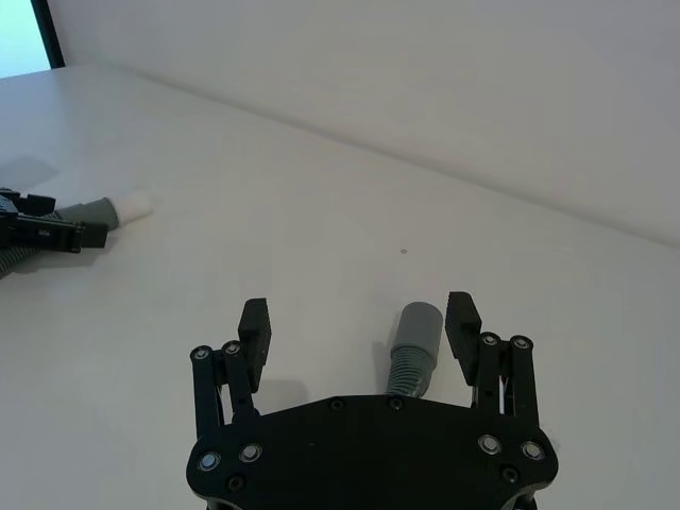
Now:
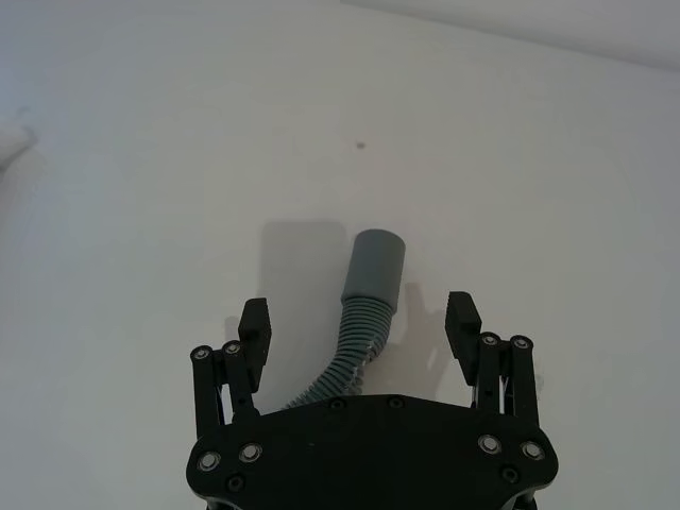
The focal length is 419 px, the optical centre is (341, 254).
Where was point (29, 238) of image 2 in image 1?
[134, 274]
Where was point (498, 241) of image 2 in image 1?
[514, 334]
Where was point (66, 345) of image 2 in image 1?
[151, 358]
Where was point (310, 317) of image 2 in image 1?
[360, 367]
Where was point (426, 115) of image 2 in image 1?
[456, 238]
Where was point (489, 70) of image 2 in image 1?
[503, 216]
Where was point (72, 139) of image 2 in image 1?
[179, 212]
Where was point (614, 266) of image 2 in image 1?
[609, 366]
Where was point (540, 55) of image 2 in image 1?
[541, 212]
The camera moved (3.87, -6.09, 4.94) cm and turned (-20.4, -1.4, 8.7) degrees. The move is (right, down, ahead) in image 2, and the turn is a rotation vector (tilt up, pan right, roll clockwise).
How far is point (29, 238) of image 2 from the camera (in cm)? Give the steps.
Match in image 1: (134, 274)
Lens distortion: small
With the camera's turn undone = (134, 274) rotated by (20.4, 1.4, -8.7) degrees = (134, 154)
Parallax in x = 134 − 29 = 105 px
Pixels from centre = 134 − 341 = -207 px
Depth = (focal length × move right − pixels from centre × move ahead) / parallax = (419 × 3.87 − (-207) × 4.94) / 105 = (1621.53 − (-1022.58)) / 105 = 2644.11 / 105 = 25.2 cm
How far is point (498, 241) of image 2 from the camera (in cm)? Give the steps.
Match in image 1: (514, 334)
Lens distortion: small
With the camera's turn undone = (514, 334) rotated by (20.4, 1.4, -8.7) degrees = (526, 155)
Parallax in y = 155 − 241 = -86 px
Pixels from centre = 155 − 254 = -99 px
Depth = (focal length × move down − pixels from centre × move ahead) / parallax = (419 × (-6.09) − (-99) × 4.94) / (-86) = (-2551.71 − (-489.06)) / (-86) = -2062.65 / (-86) = 24.0 cm
